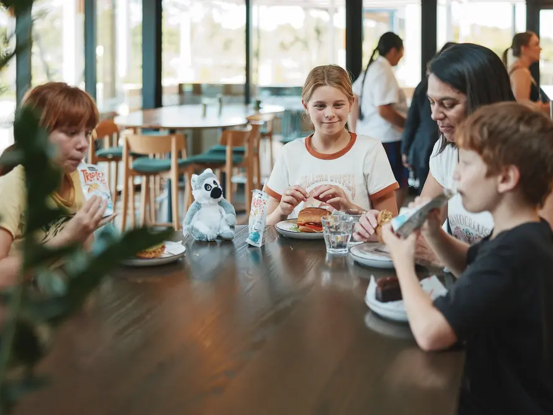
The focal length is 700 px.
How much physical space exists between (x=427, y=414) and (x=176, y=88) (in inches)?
315

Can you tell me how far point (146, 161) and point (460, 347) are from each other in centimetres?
472

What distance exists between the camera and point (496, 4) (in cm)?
772

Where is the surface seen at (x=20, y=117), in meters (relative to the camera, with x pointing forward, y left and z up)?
(0.38, 0.14, 0.05)

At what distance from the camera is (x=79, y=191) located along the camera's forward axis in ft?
7.21

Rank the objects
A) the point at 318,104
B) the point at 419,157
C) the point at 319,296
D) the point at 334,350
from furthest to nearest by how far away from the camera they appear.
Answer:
the point at 419,157 > the point at 318,104 > the point at 319,296 > the point at 334,350

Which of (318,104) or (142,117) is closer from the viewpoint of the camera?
(318,104)

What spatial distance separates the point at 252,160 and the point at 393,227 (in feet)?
16.1

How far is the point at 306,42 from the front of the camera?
8738mm

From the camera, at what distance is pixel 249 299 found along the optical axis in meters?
1.61

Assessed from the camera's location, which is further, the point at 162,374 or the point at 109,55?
the point at 109,55

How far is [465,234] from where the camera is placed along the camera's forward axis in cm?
210

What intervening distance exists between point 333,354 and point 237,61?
809 centimetres

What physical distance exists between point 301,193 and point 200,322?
0.91m

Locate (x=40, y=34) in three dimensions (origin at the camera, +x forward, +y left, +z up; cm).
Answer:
(49, 17, 12)

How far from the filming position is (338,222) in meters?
2.02

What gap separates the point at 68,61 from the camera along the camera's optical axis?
7.04m

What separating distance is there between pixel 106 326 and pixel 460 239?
1.15 metres

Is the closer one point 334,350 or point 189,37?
point 334,350

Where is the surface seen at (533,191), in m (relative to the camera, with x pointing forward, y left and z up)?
(1.40, -0.51, 0.03)

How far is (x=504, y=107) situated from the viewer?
4.58 ft

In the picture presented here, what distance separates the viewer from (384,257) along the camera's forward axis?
191 centimetres

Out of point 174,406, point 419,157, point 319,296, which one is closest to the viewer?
point 174,406
